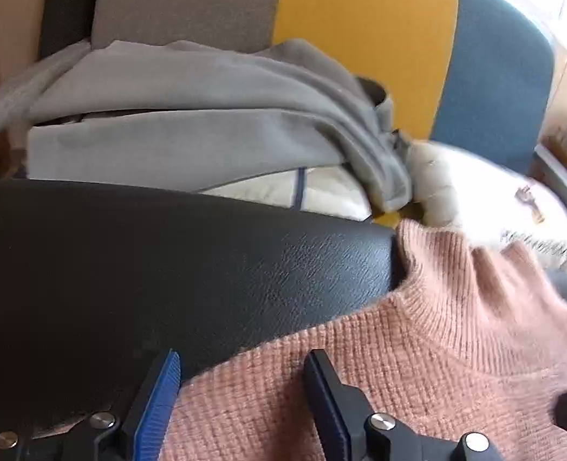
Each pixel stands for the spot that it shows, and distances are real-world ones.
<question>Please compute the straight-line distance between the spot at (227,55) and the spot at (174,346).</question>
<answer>47.2 cm</answer>
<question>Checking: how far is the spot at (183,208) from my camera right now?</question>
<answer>19.0 cm</answer>
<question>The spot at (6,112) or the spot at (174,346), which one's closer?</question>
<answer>the spot at (174,346)</answer>
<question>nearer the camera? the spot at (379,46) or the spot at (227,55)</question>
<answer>the spot at (227,55)</answer>
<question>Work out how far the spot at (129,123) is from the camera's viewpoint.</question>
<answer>35.9 cm</answer>
